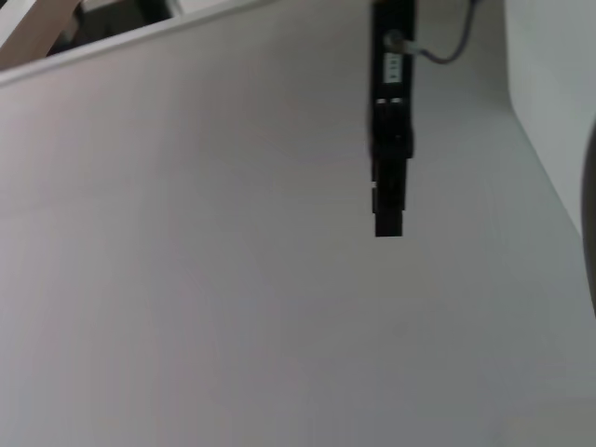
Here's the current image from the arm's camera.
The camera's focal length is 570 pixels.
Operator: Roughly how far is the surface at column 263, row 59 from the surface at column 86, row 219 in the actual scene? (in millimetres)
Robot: About 423 mm.
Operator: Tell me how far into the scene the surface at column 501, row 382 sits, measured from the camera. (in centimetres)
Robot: About 60.6 cm.
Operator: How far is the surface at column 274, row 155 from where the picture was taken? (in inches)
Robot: About 35.2 in.
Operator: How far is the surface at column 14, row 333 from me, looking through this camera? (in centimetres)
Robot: About 85.1 cm.
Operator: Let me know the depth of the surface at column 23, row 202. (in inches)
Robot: About 39.9 in.
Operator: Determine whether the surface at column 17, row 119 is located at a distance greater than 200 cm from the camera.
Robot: No.
